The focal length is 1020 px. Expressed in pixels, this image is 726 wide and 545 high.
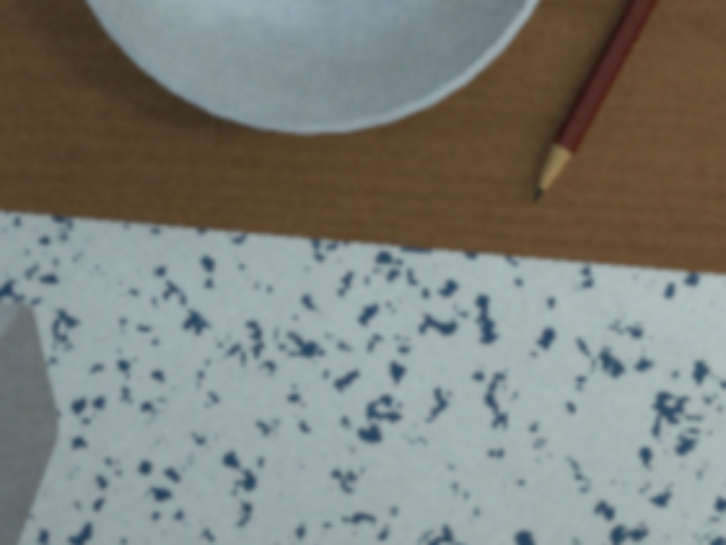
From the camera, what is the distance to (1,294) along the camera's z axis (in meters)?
0.391

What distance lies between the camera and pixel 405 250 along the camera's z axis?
1.229 feet

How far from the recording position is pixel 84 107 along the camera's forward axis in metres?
0.379

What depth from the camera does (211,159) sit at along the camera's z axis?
377 millimetres

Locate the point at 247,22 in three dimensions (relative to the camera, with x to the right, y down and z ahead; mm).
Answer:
(-41, -89, 360)

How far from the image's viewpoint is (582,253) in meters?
0.368

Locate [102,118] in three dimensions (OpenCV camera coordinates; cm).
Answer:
(-9.5, -5.7, 37.9)

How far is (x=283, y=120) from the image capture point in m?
0.326

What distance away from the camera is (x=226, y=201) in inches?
14.89

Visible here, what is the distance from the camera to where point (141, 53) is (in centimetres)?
32.8
